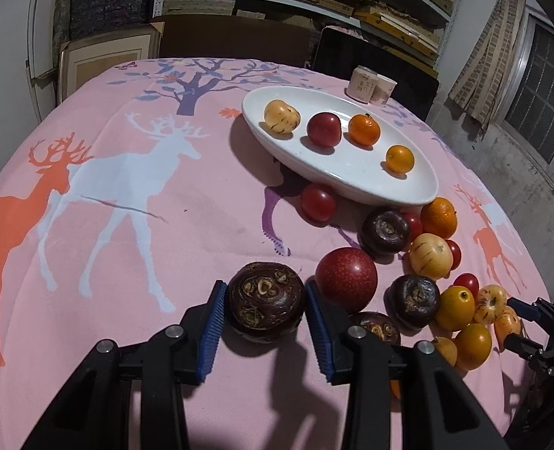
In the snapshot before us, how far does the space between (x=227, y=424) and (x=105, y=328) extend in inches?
3.18

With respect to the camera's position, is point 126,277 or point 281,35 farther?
point 281,35

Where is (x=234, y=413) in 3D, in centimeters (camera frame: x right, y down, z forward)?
(-1.9, 9.1, 8.6)

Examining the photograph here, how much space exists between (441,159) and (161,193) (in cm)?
49.6

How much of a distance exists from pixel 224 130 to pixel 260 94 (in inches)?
2.95

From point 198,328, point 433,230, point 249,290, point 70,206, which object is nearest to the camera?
point 198,328

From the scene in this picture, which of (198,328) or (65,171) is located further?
(65,171)

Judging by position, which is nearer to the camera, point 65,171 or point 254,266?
point 254,266

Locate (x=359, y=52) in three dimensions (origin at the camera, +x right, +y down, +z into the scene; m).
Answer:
(0.500, -1.012, 1.058)

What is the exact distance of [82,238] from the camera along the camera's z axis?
121 mm

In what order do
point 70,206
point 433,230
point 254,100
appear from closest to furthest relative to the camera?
point 70,206, point 433,230, point 254,100

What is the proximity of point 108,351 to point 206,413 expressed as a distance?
0.194 ft

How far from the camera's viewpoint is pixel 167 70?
37.8 centimetres

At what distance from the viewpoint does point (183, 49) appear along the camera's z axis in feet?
3.077

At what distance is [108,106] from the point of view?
238 mm

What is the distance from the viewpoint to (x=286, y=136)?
25.3 centimetres

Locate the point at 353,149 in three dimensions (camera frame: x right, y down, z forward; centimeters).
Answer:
(9.8, -9.6, 28.2)

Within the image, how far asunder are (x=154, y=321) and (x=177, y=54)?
1.368m

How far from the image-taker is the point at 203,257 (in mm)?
142

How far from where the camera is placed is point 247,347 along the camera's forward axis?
0.372 ft

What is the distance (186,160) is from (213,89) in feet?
0.688

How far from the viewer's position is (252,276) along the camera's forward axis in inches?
4.39

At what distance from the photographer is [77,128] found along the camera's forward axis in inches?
7.45
